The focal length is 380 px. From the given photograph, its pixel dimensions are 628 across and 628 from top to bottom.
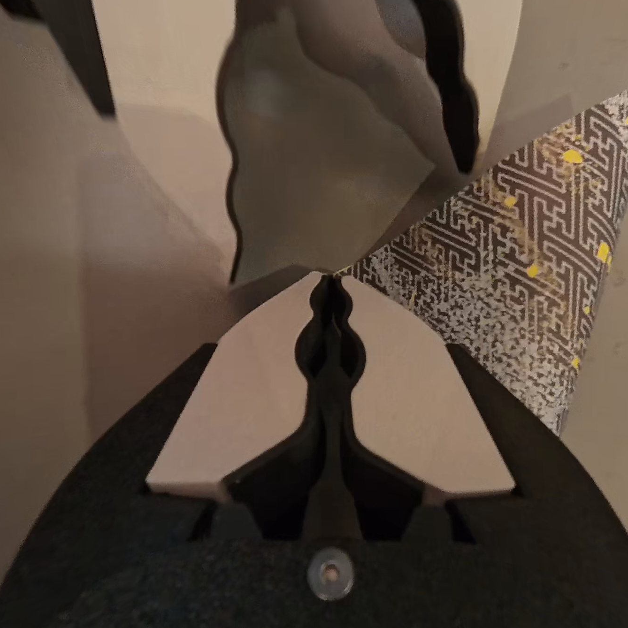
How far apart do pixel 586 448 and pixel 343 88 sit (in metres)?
0.17

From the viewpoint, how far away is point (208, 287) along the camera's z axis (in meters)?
0.14

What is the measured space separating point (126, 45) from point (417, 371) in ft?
0.29

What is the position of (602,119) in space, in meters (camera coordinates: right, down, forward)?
(0.086, -0.058, 0.106)

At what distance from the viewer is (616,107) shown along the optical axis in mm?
106

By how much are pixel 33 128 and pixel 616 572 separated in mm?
203

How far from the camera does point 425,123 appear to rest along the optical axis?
0.497 ft

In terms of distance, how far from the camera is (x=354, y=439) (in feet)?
0.23

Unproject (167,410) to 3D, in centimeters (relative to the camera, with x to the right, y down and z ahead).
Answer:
(-2.9, 1.9, 7.8)

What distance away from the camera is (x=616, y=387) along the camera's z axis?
0.475ft

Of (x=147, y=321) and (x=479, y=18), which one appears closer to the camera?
(x=479, y=18)

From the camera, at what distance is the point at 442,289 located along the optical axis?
0.399 feet

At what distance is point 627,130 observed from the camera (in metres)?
0.11

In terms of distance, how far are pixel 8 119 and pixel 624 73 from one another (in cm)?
24.9

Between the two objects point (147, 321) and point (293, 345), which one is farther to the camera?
point (147, 321)

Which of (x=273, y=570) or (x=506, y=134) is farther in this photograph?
(x=506, y=134)

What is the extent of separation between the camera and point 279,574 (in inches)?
1.94
